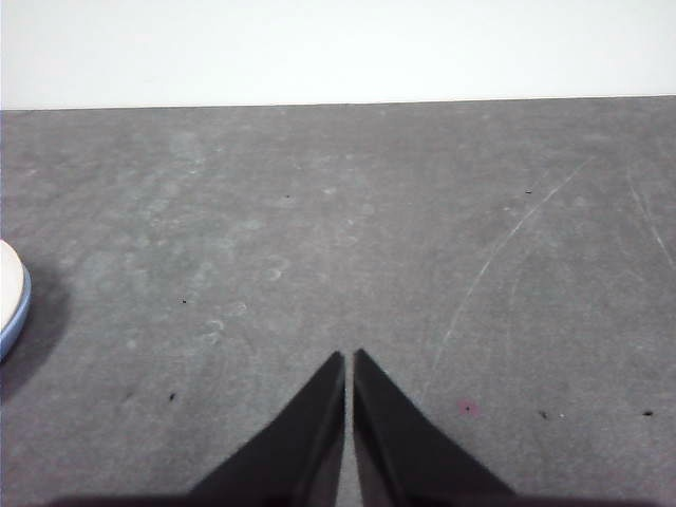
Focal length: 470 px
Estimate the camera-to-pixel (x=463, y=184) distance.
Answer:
around 468 millimetres
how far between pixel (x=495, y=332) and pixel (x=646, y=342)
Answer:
around 87 millimetres
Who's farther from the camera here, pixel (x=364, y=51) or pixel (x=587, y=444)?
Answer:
pixel (x=364, y=51)
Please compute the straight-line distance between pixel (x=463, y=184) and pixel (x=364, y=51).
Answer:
around 289 millimetres
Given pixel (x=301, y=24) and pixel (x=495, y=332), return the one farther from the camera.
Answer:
pixel (x=301, y=24)
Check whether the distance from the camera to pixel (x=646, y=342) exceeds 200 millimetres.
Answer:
yes
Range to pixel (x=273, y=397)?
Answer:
around 256 millimetres
